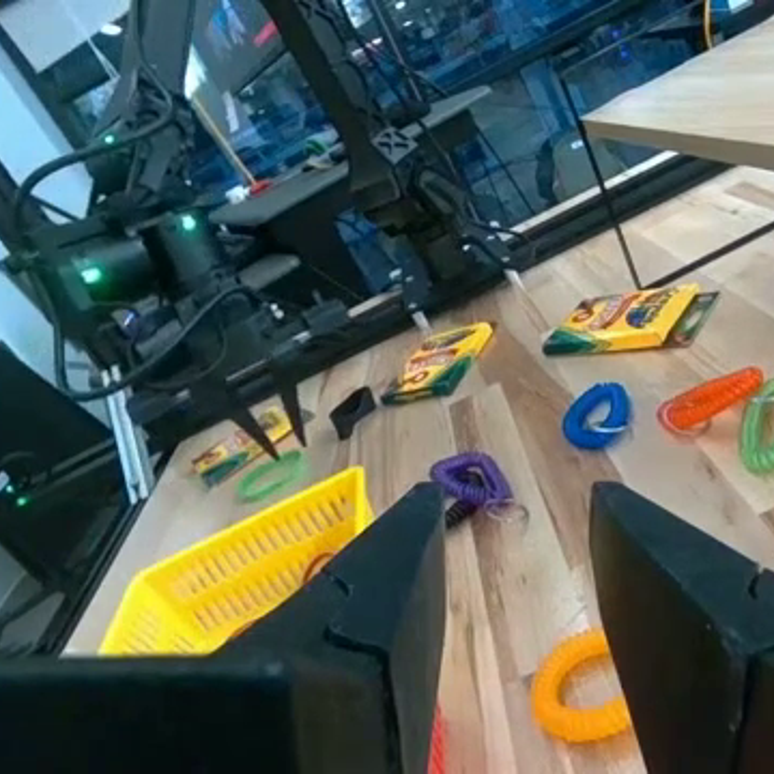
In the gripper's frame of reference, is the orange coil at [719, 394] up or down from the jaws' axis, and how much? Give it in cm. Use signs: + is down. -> 7.9
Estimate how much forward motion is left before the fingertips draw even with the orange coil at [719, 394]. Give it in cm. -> 25.8
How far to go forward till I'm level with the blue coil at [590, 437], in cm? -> 27.5
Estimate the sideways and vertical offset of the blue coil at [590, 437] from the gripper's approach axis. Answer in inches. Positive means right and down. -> (2.3, 4.4)
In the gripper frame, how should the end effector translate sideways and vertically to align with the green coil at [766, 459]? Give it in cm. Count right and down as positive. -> (12.8, 9.0)
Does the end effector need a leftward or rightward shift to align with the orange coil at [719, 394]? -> right
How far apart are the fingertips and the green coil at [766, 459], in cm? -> 25.4
